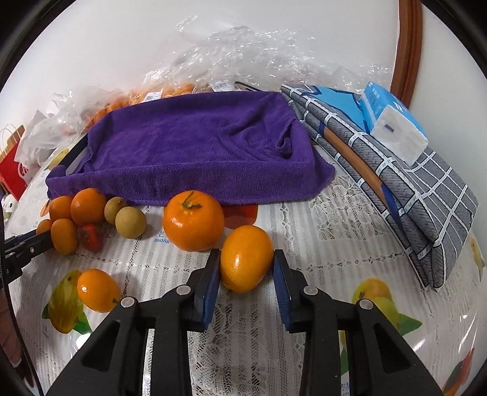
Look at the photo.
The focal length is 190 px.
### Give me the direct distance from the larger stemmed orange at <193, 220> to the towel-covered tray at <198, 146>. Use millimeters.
Approximately 130 millimeters.

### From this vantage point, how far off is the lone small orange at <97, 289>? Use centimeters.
Approximately 8.3 centimeters.

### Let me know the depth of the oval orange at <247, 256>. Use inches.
Approximately 3.8 inches.

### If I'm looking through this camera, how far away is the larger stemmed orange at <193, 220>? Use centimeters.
Approximately 11.0 centimeters.

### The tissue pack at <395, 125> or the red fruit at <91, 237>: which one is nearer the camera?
The red fruit.

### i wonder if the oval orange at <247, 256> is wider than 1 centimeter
Yes.

